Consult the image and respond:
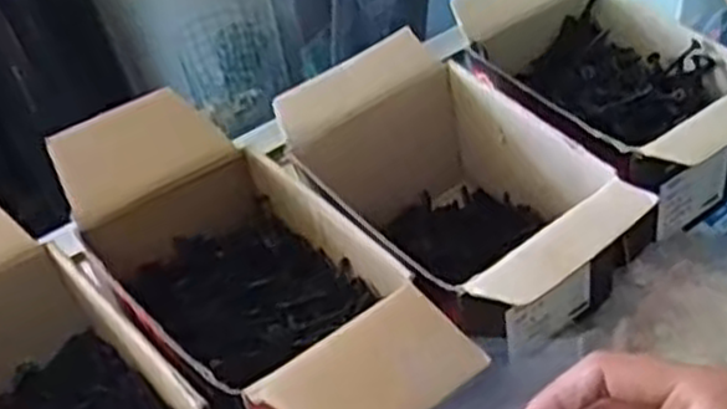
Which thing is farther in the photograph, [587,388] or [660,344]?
[660,344]

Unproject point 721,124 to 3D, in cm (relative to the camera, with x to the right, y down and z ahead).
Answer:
(15.6, -3.6, 37.4)

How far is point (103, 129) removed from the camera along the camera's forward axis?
1.422ft

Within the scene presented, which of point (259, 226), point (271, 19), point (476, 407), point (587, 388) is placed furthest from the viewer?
point (271, 19)

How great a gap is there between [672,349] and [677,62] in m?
0.16

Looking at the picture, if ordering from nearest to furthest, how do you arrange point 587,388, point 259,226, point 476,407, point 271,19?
point 587,388
point 476,407
point 259,226
point 271,19

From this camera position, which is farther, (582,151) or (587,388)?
(582,151)

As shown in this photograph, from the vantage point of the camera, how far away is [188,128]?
43.5cm

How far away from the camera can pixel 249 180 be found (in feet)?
1.43

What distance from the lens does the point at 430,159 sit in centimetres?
47.3

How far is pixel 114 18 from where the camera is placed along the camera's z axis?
51.14 inches

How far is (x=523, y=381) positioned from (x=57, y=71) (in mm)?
962

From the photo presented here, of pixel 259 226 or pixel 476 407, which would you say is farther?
pixel 259 226

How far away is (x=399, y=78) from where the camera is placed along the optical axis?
43.9 centimetres

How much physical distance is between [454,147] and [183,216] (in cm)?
13.9

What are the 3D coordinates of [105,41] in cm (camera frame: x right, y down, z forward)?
(-32.7, -20.9, 127.3)

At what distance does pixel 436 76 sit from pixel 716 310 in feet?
0.58

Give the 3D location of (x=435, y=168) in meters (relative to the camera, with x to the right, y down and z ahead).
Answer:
(0.039, -0.019, 0.477)

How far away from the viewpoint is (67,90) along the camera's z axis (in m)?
1.21

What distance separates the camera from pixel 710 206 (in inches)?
17.23

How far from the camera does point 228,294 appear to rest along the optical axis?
40.9 centimetres

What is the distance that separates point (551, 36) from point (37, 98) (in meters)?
0.93

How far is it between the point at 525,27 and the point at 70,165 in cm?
23.0
